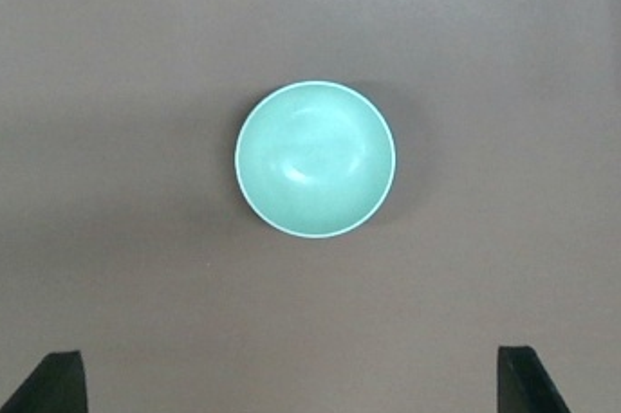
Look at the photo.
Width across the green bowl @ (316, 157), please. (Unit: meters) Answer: Around 0.137 meters.
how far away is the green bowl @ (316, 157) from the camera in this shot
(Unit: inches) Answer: Around 24.5 inches.
